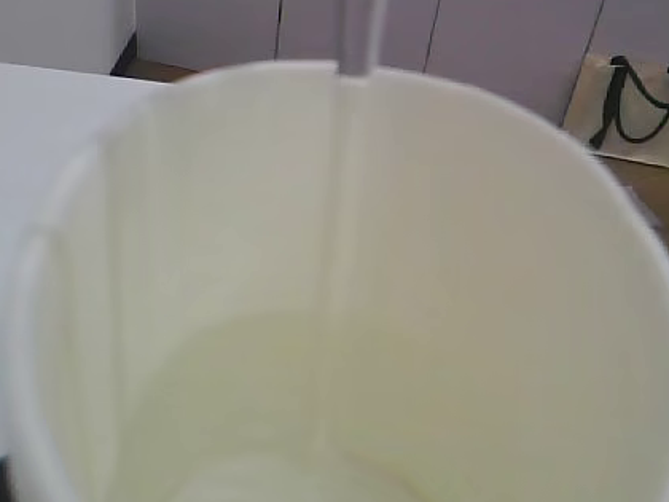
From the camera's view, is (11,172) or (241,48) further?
(241,48)

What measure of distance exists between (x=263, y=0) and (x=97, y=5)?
1.822ft

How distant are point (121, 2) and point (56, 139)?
1.620 meters

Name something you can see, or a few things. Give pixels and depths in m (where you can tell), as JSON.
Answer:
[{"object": "bag", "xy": [634, 113], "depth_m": 2.186}, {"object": "cup", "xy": [555, 338]}]

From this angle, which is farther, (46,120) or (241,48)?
(241,48)

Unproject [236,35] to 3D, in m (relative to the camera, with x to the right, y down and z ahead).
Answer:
(-0.273, -0.600, 2.152)

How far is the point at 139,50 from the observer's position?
2.179 metres

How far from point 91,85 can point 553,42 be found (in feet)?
6.121

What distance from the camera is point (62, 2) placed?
1.410 meters

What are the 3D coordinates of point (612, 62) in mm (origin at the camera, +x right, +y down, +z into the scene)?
(745, -506, 2131)

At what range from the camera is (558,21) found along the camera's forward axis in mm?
2085

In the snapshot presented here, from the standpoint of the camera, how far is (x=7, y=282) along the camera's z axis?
31.8 centimetres

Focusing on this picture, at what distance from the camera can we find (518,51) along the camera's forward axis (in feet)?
7.006

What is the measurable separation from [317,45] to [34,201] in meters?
1.861

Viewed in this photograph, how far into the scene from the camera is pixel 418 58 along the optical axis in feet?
7.084

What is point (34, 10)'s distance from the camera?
1259mm

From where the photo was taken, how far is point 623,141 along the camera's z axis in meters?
2.220
